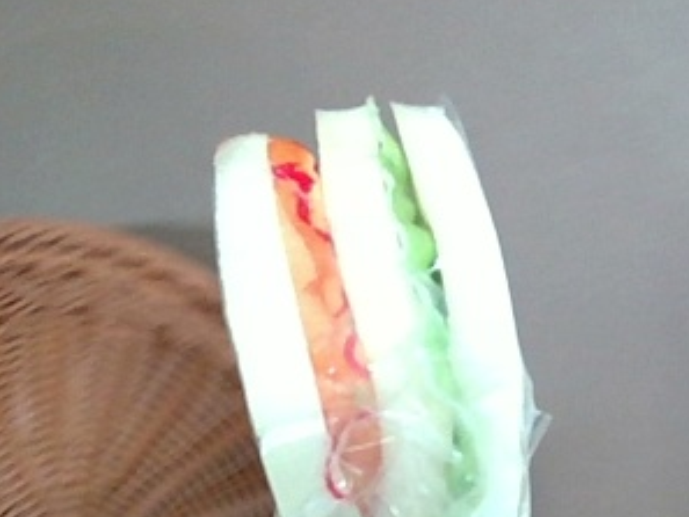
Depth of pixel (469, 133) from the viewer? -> Approximately 14.7 inches.
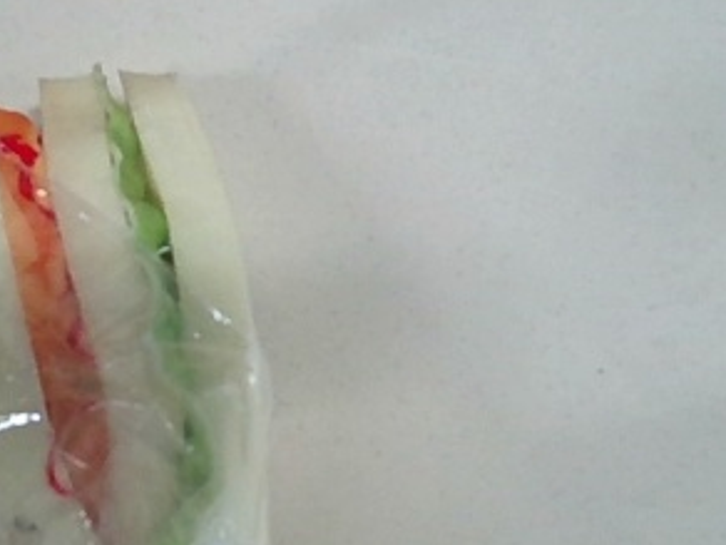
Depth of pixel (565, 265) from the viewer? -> Approximately 8.6 inches.
